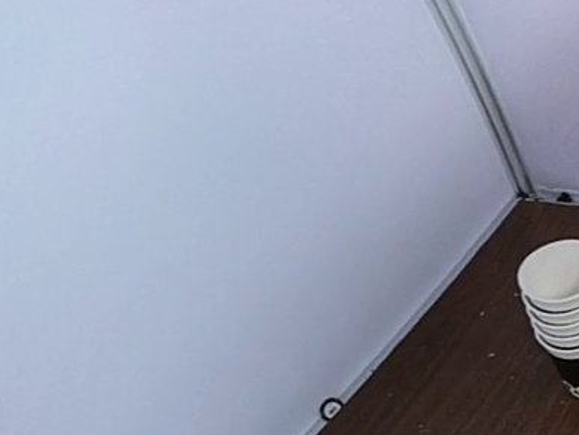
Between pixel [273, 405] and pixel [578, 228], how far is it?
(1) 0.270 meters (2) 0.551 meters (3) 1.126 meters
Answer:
2
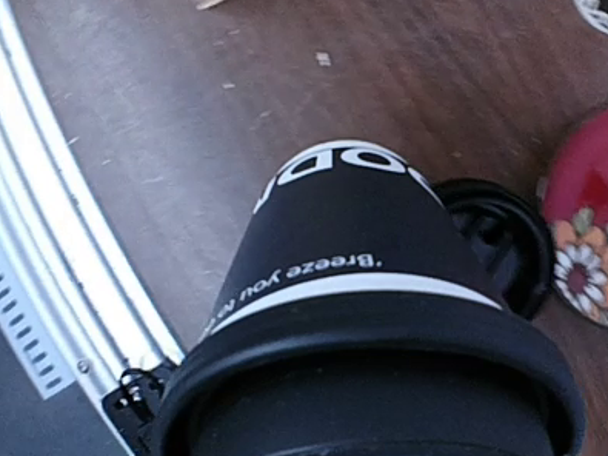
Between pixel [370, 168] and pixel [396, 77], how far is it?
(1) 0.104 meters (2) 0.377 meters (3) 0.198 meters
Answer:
3
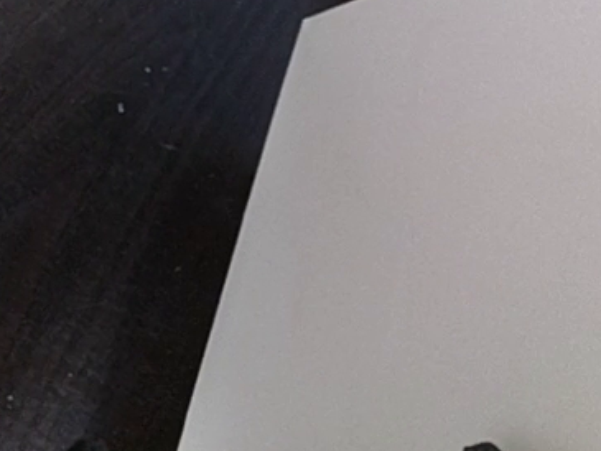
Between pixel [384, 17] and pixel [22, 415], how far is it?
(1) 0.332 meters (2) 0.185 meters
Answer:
2
